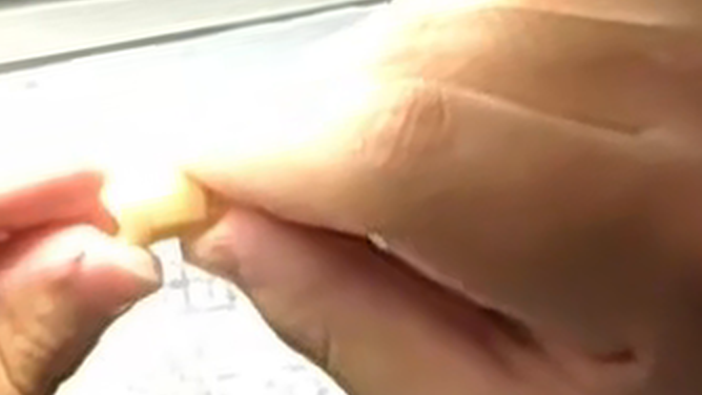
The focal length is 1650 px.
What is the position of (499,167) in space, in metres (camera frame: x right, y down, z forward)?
(0.018, -0.004, 0.198)

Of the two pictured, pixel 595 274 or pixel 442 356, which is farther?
pixel 442 356

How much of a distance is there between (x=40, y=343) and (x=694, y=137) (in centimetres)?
9.4

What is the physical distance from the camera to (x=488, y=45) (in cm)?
21.4

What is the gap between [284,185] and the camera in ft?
0.689

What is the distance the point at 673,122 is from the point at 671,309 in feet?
0.076

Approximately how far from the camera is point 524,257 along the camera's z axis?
198 millimetres

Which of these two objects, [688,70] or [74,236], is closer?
[688,70]

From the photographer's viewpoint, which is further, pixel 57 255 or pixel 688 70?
pixel 57 255

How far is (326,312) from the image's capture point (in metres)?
0.232

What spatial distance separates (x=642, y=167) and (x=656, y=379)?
0.026m

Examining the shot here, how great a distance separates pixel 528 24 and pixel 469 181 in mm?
29

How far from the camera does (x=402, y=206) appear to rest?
0.199 meters

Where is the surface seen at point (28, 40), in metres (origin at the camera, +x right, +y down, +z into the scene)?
(-0.108, -0.053, 0.552)

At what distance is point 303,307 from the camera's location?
233mm

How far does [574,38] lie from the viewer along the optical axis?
0.696 feet

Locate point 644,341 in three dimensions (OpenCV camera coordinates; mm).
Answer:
(35, 17, 199)

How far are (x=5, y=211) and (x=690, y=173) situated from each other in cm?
9.2

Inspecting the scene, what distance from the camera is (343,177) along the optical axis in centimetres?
20.3

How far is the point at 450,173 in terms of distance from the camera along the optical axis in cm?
19.8
